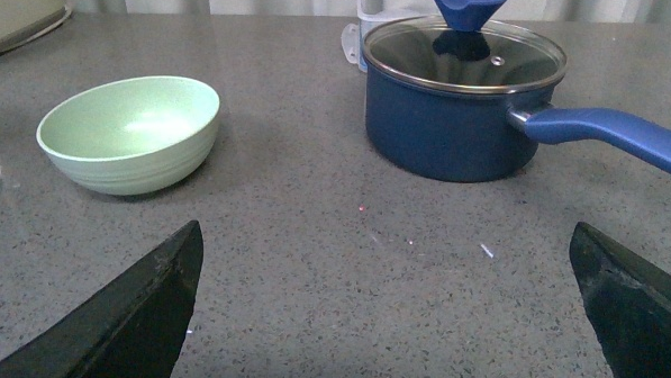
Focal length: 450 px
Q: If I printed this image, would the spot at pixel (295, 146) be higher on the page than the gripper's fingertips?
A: yes
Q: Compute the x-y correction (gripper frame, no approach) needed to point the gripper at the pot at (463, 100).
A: right by 0.080 m, down by 0.072 m
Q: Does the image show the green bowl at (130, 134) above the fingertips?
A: yes
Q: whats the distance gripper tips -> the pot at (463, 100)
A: 0.242 m
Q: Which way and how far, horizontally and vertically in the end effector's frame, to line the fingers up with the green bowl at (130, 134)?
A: left by 0.201 m, down by 0.136 m
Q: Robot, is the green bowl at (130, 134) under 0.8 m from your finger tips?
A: yes
